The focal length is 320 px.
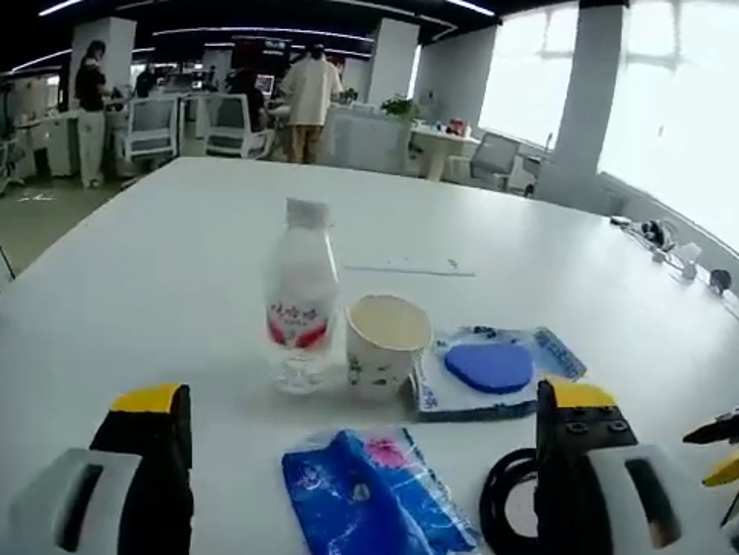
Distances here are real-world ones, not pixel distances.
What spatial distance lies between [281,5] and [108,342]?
20.761 ft

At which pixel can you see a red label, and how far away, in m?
[308, 336], 0.231 m

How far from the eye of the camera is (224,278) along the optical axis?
1.302 feet

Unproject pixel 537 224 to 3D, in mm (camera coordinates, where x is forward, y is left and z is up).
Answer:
(848, -494, 145)

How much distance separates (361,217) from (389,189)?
256mm

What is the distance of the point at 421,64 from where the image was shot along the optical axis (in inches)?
228.28

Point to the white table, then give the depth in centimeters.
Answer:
(171, 279), 36.7 centimeters

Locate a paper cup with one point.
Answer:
(387,342)

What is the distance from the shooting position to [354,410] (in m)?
0.269

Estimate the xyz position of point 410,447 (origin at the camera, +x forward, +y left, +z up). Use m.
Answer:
(0.238, -0.034, -0.141)

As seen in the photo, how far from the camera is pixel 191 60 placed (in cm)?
243.2

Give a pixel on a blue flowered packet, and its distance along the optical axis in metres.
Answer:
(377, 511), 0.173 metres

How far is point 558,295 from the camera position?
511 mm

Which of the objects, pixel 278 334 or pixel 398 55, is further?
pixel 398 55

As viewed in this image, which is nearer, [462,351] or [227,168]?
[462,351]

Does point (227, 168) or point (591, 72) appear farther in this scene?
point (591, 72)

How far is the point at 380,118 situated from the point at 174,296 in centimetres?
148.8

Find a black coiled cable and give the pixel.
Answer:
(514, 505)

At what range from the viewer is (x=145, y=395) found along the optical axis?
0.281 ft

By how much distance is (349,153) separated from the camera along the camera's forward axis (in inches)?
63.01

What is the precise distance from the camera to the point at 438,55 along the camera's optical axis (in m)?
5.082

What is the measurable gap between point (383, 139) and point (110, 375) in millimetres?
1604
